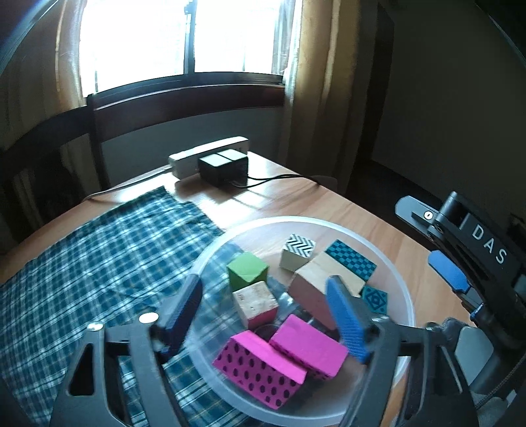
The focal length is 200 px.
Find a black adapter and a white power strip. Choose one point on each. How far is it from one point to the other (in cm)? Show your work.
Black adapter: at (222, 168), depth ≈ 33.9 cm
White power strip: at (183, 162), depth ≈ 34.7 cm
Offset in the image plane ≈ 7.9 cm
Depth offset = 34.7 - 33.9 = 0.8 cm
Distance = √(offset in the image plane² + depth offset²) = √(7.9² + 0.8²) = 7.9 cm
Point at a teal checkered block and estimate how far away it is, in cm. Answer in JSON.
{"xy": [347, 257], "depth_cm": 20.6}
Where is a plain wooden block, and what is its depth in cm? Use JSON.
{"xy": [256, 304], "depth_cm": 15.9}
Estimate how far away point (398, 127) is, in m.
1.87
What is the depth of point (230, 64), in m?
0.71
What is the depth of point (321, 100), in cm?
81.8
